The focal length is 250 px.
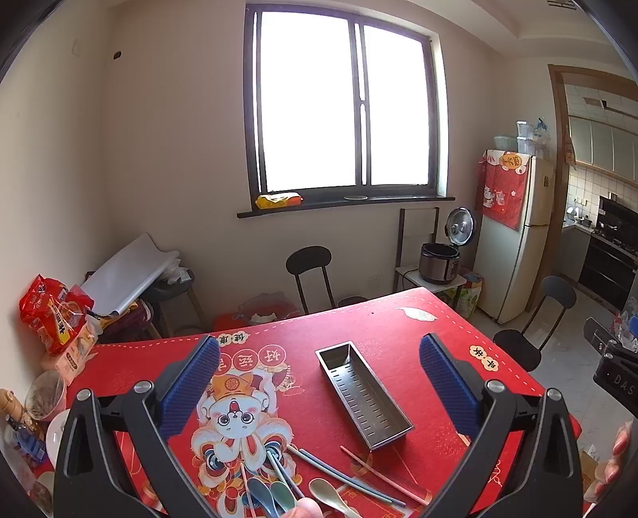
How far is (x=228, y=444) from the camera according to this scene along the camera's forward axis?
0.371m

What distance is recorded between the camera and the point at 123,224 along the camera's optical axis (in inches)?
41.81

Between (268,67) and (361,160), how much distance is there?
855mm

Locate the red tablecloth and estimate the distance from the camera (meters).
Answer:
(399,330), 0.684 meters

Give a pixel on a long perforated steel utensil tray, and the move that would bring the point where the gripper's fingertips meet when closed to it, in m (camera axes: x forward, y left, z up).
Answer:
(363, 393), offset (0.365, -0.104, -0.254)

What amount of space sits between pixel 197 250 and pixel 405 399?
1.245m

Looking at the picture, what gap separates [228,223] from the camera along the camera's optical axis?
1.275m

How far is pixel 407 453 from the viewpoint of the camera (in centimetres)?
34.2

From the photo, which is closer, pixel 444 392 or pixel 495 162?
pixel 444 392

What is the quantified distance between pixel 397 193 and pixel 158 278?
1604 mm

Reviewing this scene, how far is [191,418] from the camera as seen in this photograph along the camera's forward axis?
0.417m

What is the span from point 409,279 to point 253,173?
1204 mm

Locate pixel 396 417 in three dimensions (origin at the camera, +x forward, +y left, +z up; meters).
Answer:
(0.413, -0.161, -0.311)

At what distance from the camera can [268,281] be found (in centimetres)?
147.2

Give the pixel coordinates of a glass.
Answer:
[44,393]

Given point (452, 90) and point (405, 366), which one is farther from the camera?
point (452, 90)

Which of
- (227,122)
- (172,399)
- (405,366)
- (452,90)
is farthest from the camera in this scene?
(452,90)

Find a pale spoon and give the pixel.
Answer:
(329,491)

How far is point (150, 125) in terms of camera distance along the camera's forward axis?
0.925 meters

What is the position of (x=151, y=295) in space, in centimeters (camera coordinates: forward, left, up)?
(94.9, 77.1, -13.8)

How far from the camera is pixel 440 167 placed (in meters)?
1.657
